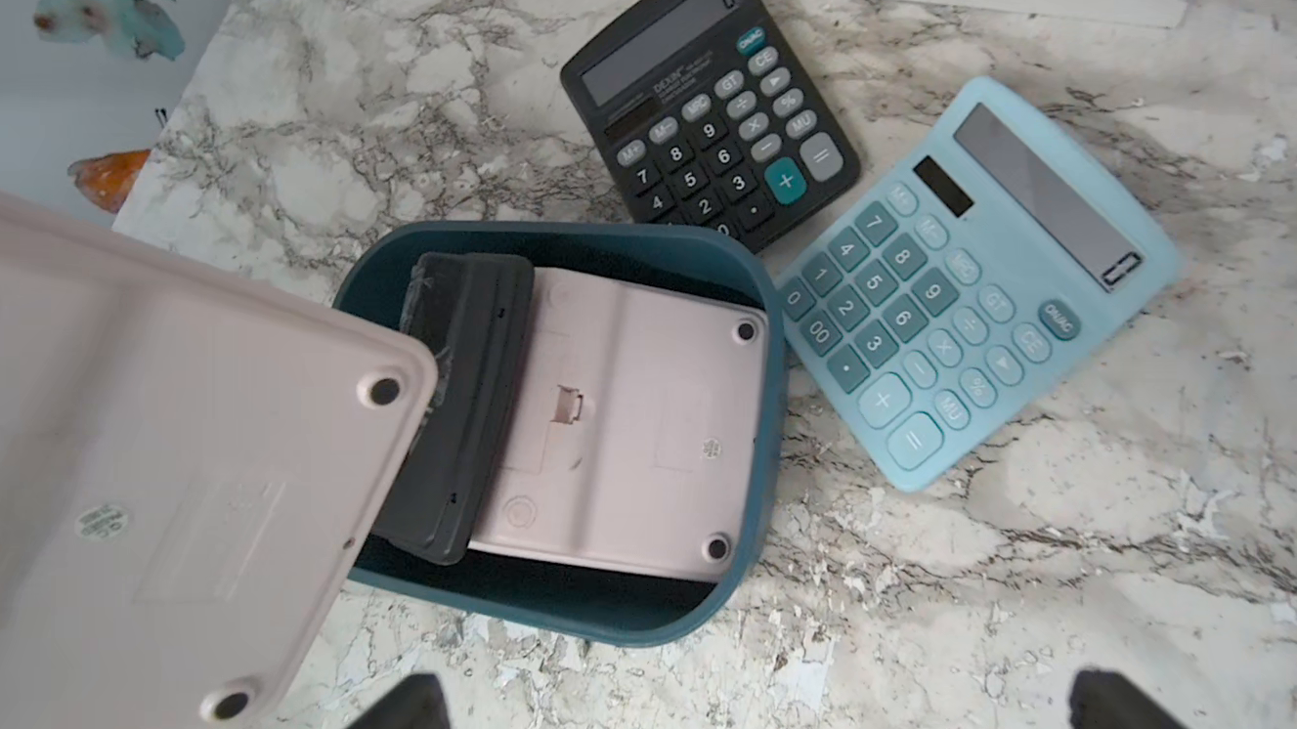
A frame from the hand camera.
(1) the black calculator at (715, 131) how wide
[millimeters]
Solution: 117 mm
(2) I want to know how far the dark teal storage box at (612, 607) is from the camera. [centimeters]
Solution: 26.8 cm
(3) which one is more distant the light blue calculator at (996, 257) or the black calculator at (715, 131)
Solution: The black calculator
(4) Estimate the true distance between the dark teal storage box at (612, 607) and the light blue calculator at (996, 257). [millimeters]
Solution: 216 mm
